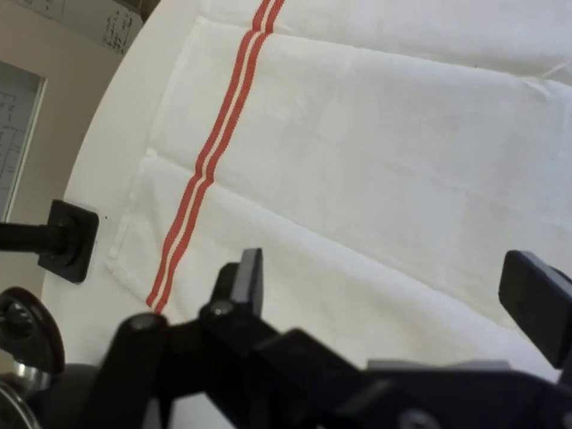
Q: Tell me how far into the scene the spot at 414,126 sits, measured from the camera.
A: Approx. 29.5 cm
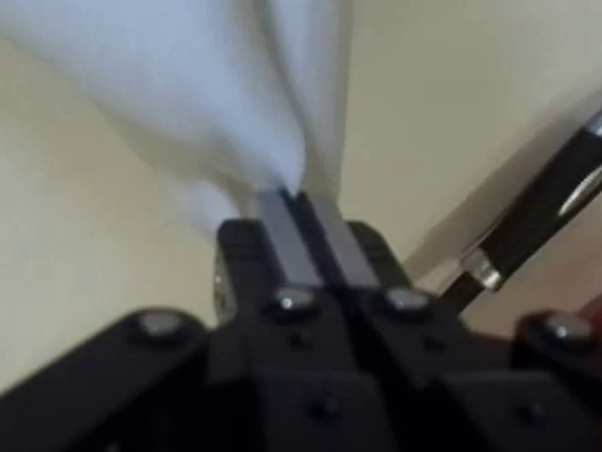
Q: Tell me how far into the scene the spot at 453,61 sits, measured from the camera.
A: Approx. 50.0 cm
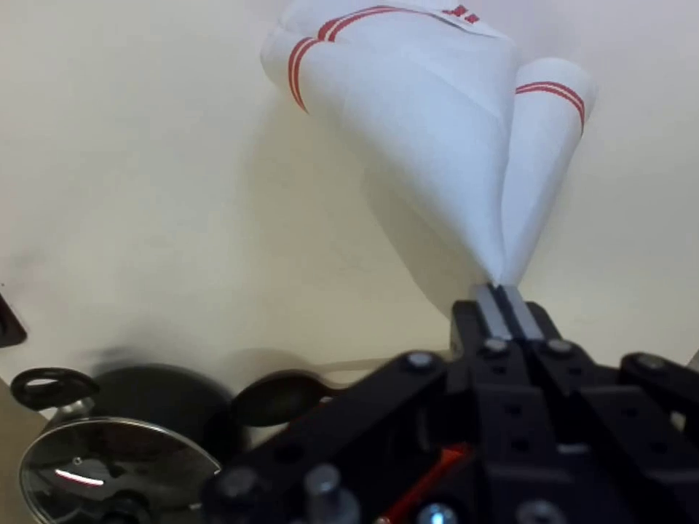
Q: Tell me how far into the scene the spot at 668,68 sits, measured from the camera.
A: Approx. 46.7 cm
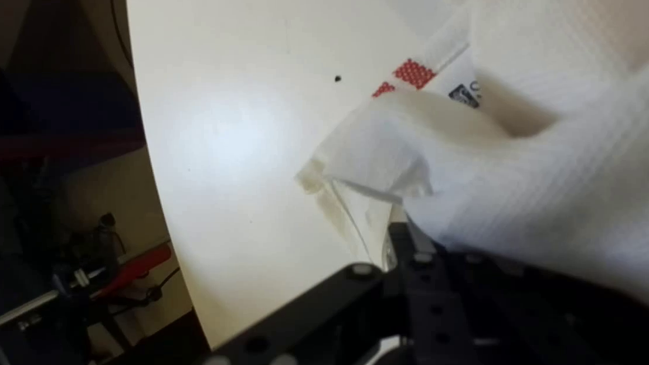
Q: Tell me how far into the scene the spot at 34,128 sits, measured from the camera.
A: Approx. 127.9 cm
